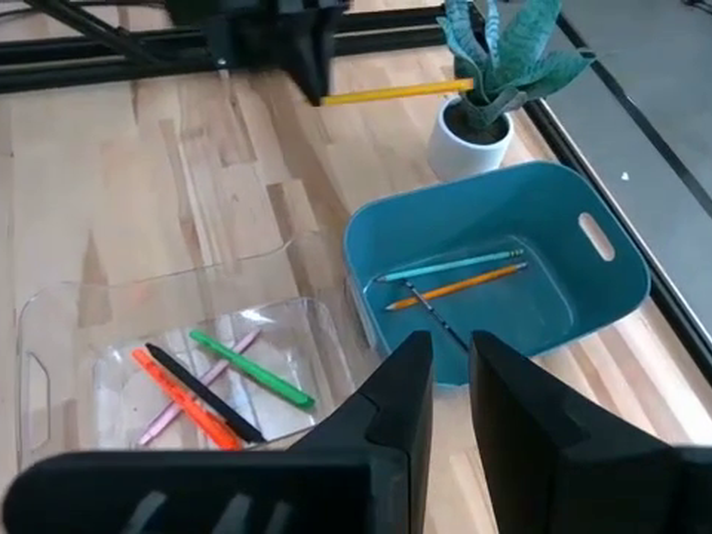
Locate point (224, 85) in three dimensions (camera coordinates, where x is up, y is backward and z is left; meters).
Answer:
(0.254, -0.695, 0.181)

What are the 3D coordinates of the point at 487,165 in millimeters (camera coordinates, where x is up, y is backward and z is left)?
(130, -600, -168)

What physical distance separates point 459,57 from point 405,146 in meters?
0.148

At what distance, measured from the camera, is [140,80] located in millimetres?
687

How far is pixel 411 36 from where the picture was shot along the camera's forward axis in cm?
78.1

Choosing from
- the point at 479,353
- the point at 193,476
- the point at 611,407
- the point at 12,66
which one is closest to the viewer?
the point at 193,476

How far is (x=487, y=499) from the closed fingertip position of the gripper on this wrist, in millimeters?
401

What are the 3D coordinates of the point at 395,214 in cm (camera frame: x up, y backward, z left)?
(5.2, -47.8, -4.0)

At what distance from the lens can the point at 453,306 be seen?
54.1cm

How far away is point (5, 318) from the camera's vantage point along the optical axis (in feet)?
1.647

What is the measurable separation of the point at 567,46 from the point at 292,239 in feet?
7.633

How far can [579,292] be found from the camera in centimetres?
53.0

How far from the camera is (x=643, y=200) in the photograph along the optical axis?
181.2 centimetres

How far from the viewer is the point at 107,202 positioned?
0.581 meters

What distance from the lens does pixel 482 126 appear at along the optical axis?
592 mm

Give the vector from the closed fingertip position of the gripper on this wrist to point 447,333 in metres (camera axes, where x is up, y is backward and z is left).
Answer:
(-0.054, -0.416, -0.078)

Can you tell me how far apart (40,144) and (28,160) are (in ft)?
0.090

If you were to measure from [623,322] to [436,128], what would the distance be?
1.088 feet

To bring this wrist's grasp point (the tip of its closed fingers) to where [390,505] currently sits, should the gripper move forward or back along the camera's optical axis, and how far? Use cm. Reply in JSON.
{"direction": "back", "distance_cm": 6.6}

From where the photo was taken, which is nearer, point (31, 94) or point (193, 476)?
point (193, 476)

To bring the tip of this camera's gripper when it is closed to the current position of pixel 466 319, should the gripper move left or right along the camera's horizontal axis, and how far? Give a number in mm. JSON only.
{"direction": "right", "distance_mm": 102}

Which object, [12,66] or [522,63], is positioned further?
[12,66]

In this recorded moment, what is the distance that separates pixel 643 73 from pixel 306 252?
242.5cm

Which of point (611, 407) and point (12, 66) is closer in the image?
point (611, 407)

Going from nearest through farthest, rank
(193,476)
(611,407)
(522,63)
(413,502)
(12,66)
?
(193,476)
(413,502)
(611,407)
(522,63)
(12,66)

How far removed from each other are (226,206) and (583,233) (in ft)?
1.352

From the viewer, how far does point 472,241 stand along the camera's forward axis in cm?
57.4
